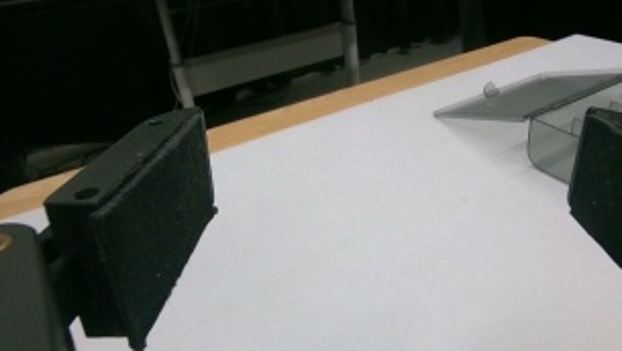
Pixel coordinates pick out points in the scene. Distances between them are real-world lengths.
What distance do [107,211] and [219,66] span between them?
6.199 ft

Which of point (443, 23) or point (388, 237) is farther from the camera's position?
point (443, 23)

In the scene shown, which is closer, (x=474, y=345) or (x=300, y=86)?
(x=474, y=345)

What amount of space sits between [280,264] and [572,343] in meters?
0.185

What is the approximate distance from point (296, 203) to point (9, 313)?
32.0cm

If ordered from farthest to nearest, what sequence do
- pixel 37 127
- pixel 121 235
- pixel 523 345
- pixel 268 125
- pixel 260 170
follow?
pixel 37 127
pixel 268 125
pixel 260 170
pixel 523 345
pixel 121 235

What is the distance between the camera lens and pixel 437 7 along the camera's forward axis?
2582mm

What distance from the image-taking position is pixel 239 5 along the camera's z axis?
6.837 feet

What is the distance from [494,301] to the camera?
25.9cm

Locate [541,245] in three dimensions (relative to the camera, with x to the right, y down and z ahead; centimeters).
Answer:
(15.8, 4.9, 29.1)

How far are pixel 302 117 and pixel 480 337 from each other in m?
0.405

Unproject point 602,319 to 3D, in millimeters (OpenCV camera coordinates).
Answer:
(164, 81, 236)

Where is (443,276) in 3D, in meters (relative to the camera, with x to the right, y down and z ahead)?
(0.086, 0.065, 0.282)

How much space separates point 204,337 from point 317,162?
0.679ft

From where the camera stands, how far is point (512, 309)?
0.826 feet

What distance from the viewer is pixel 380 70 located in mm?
2545

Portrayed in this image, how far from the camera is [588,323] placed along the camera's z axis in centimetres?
23.5

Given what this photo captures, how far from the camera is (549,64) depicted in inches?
23.47

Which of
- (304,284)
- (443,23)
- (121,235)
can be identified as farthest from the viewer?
(443,23)

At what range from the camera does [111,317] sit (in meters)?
0.078

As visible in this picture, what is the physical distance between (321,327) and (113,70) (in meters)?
1.857

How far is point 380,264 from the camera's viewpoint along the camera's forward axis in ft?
0.985

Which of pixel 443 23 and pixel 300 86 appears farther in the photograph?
pixel 443 23
